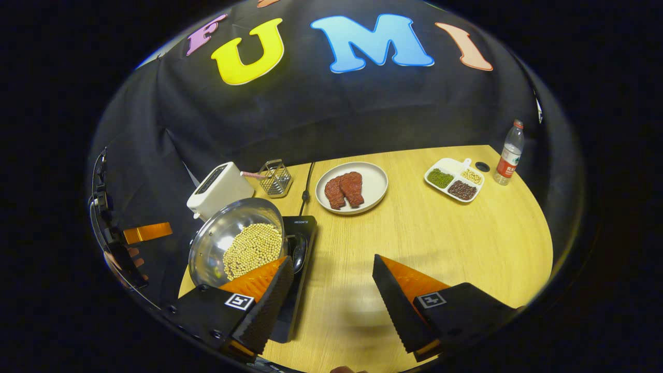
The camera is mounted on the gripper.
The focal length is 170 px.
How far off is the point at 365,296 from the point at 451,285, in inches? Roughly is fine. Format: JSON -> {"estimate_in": 7}
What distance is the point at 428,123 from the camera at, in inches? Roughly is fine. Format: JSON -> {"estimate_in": 19}
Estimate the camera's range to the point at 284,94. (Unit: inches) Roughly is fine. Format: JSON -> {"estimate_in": 19}
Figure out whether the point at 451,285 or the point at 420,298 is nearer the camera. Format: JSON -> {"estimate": "point at 420,298"}
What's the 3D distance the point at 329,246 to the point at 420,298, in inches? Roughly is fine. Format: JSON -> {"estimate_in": 12}
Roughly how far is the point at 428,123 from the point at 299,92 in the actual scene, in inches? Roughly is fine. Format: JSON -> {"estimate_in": 18}
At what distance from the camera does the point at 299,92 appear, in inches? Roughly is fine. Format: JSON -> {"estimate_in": 18}
